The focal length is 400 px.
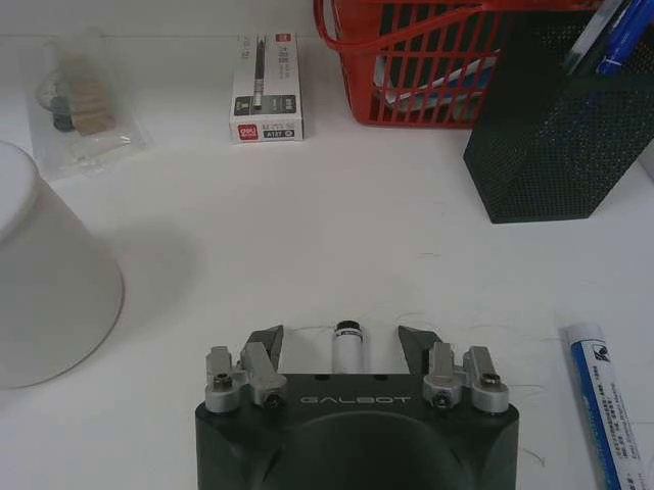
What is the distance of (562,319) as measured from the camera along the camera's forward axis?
0.235 m

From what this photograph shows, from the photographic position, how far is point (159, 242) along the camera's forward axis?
0.268 m

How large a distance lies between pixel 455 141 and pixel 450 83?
1.99 inches

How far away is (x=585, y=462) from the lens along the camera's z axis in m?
0.191

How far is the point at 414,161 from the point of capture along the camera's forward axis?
315 mm

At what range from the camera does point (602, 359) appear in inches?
7.94

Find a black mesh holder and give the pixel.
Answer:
[557, 121]

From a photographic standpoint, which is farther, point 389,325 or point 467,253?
point 467,253

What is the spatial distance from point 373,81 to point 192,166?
6.05 inches

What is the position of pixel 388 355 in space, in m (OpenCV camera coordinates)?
(0.036, 0.060, 0.222)

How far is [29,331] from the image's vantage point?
184 millimetres

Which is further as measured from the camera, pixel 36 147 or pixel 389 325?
pixel 36 147

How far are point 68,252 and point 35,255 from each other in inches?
0.76

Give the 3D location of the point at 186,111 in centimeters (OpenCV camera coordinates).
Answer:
(-12.2, -12.3, 35.5)

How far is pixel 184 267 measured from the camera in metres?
0.256

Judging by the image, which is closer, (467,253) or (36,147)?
(467,253)

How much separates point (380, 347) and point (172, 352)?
117mm

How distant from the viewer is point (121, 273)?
251 millimetres
